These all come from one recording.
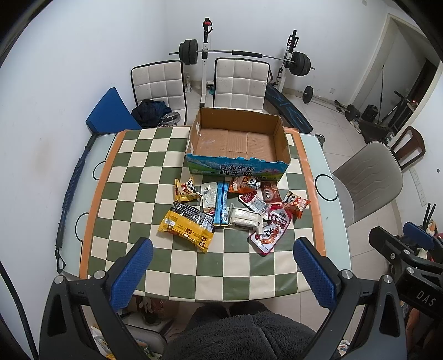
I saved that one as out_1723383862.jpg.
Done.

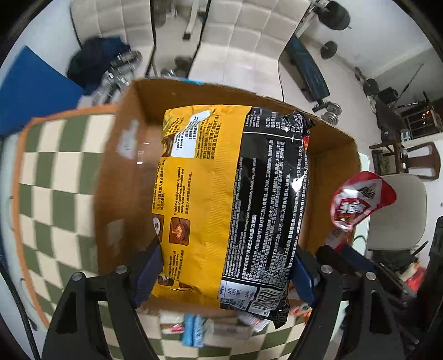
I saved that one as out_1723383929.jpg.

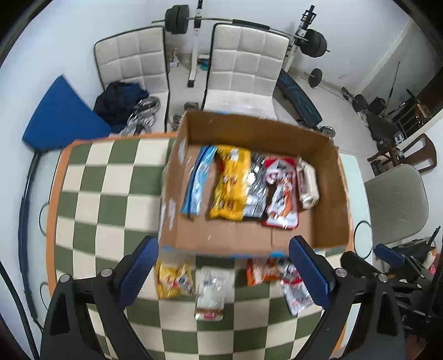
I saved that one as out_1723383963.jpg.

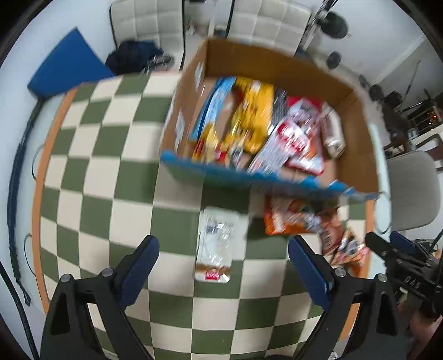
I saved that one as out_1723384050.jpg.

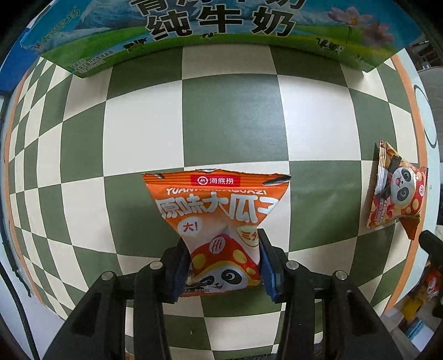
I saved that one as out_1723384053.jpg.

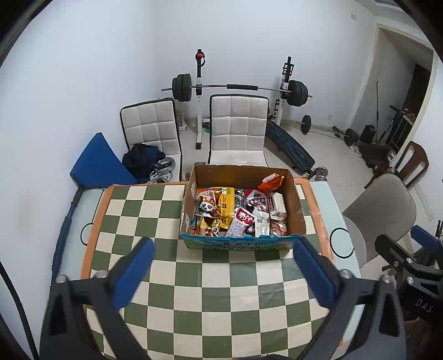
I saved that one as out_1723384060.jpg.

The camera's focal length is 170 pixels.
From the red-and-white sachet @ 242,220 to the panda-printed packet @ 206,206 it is 12.0 centimetres.
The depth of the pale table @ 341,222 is 56.4 centimetres.
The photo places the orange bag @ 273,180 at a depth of 54.4 centimetres.
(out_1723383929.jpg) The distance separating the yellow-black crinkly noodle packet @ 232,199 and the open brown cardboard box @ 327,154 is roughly 28.5 centimetres.
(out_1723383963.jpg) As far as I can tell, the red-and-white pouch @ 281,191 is 37.1 centimetres from the camera.
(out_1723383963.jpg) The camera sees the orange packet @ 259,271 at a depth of 29.8 centimetres.
